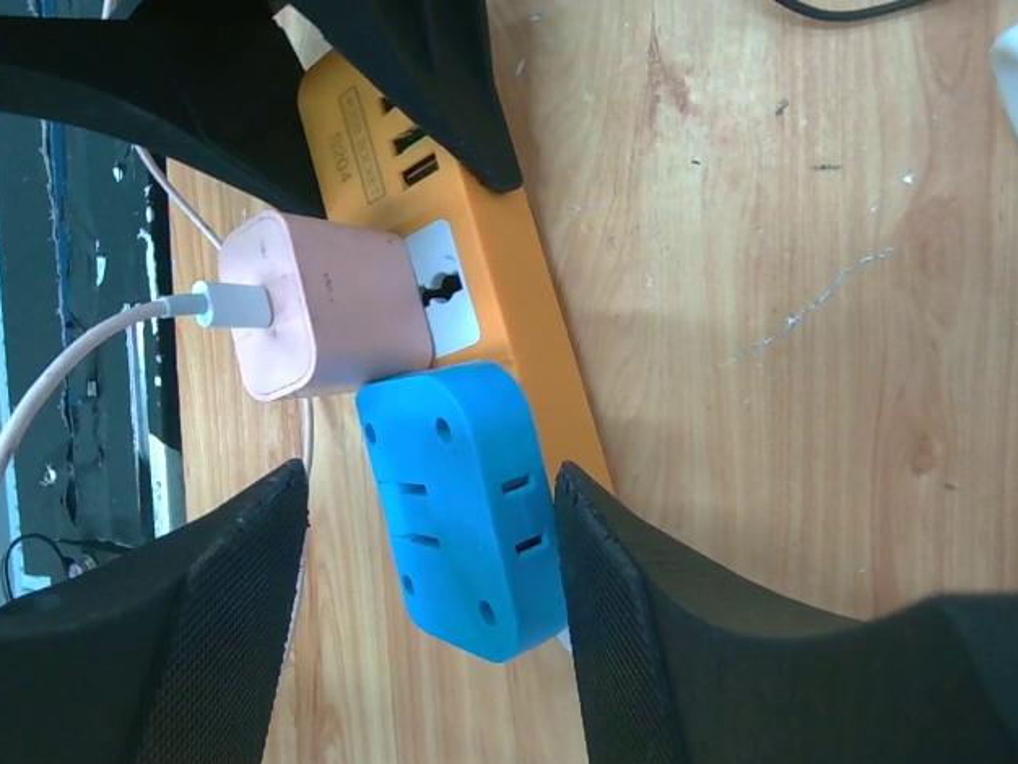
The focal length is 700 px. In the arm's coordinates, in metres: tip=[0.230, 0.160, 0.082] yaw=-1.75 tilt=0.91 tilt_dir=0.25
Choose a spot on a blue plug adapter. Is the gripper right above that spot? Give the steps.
Blue plug adapter: at (464, 504)
Where the gripper would land: (439, 474)
Gap right in the image ≈ 0.006 m
Gap up in the image ≈ -0.006 m
Image right, in the arm's axes = (cos(yaw), sin(yaw)) = (cos(-1.75), sin(-1.75)) = (-0.178, -0.984)
Image up, in the arm's axes = (-sin(yaw), cos(yaw)) = (0.984, -0.178)
Move = gap right · image right + gap up · image up = 0.006 · (-0.178, -0.984) + (-0.006) · (0.984, -0.178) = (-0.007, -0.005) m
Target = tip + move = (0.230, 0.160) + (-0.007, -0.005) = (0.223, 0.155) m
Length of the move = √((-0.007)² + (-0.005)²) = 0.009 m
Lined up (within 0.02 m)? 0.009 < 0.02, so yes
